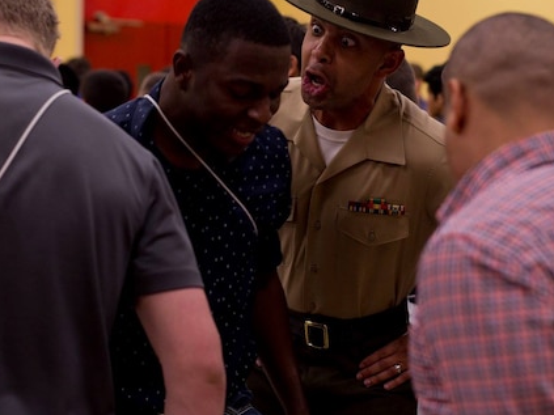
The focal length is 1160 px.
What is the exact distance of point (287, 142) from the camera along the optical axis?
114 inches

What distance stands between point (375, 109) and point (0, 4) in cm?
121

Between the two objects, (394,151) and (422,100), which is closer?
(394,151)

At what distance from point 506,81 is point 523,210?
229 millimetres

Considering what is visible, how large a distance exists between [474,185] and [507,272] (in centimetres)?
21

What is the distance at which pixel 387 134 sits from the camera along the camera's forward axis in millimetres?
2979

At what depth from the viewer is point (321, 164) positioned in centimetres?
298

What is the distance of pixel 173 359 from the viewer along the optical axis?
6.40 ft

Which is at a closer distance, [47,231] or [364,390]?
[47,231]

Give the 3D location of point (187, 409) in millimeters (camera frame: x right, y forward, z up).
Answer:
(-153, 2000, -347)

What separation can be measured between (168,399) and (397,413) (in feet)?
3.58

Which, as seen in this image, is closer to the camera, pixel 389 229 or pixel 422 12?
pixel 389 229

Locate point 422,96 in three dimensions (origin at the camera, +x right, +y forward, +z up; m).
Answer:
(1.29, 10.25, 0.99)

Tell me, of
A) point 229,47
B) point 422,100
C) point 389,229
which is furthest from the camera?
point 422,100

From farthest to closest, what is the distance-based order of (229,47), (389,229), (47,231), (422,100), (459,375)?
1. (422,100)
2. (389,229)
3. (229,47)
4. (47,231)
5. (459,375)

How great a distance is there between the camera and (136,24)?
10829 millimetres

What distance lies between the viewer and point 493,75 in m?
1.61

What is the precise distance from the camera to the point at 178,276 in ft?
6.48

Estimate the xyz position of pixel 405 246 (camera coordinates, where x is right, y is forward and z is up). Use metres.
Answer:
(0.33, 2.92, -0.10)

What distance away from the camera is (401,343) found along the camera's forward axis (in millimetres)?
2927

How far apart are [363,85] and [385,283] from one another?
1.66ft

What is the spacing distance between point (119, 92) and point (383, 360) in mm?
2958

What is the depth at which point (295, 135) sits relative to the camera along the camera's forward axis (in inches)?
119
